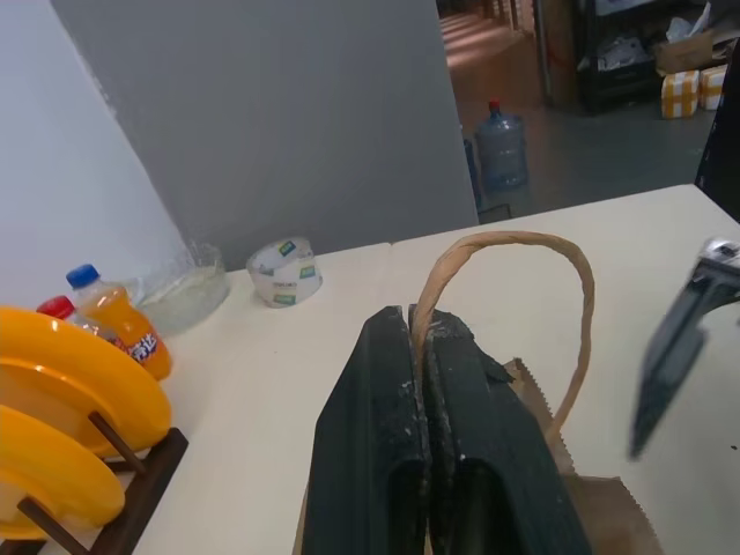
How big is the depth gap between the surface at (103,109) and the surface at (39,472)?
42.6 centimeters

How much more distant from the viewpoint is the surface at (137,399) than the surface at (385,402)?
28.8 centimeters

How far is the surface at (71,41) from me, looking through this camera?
66.1 centimeters

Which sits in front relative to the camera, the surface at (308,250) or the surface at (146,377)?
the surface at (146,377)

